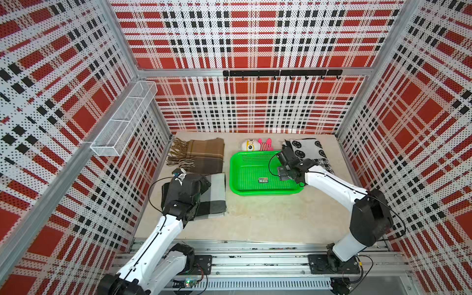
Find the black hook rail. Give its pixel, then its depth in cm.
(273, 73), 90.3 cm
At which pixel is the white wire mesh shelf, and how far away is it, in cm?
(108, 142), 69.0 cm
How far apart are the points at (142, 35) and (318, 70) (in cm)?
83.8
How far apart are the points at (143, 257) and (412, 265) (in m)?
0.995
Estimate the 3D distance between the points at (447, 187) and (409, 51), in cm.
55.1
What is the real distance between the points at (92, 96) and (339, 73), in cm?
108.2
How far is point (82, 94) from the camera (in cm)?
62.5
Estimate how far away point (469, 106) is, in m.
0.543
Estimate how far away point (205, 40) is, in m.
0.816
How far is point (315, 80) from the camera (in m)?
0.982
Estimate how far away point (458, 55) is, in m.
0.569
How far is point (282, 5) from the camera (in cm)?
72.2
